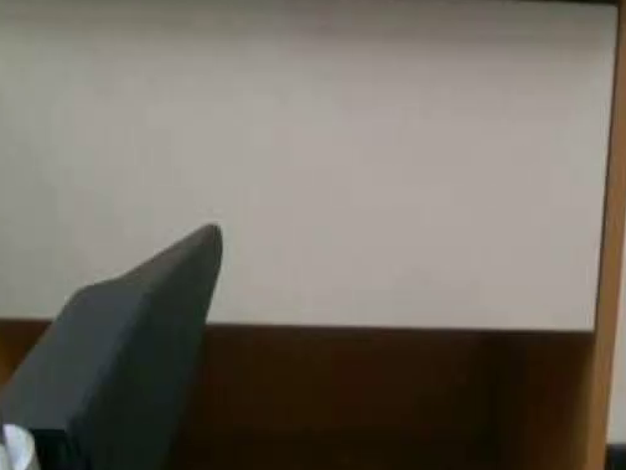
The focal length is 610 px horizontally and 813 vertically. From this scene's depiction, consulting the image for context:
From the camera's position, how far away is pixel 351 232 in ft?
1.150

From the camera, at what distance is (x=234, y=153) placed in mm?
348

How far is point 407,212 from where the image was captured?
1.134 ft

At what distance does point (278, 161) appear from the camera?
1.137 ft

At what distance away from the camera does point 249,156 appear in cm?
34.7

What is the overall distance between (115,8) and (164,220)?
0.089 meters

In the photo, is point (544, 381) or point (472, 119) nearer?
point (472, 119)

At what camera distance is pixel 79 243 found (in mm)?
365

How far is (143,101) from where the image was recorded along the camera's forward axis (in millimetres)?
347

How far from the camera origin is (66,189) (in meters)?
0.360

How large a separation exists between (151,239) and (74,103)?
0.069 m

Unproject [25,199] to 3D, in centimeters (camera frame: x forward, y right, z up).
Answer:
(36.4, -16.0, 1.5)

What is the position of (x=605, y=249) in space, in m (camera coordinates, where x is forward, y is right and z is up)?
(0.341, 0.174, -0.007)

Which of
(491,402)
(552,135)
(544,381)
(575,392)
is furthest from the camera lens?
(491,402)

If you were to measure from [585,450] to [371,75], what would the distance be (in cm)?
22.8

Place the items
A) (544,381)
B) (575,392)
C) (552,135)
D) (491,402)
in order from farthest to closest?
1. (491,402)
2. (544,381)
3. (575,392)
4. (552,135)

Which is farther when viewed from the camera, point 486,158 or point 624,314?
point 624,314

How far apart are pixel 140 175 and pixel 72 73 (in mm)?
53

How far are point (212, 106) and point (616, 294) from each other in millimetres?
251

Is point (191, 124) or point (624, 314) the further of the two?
point (624, 314)

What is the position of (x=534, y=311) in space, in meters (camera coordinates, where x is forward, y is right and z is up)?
(0.351, 0.134, -0.035)

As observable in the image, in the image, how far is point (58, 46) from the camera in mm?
346

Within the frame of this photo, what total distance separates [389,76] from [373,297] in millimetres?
96
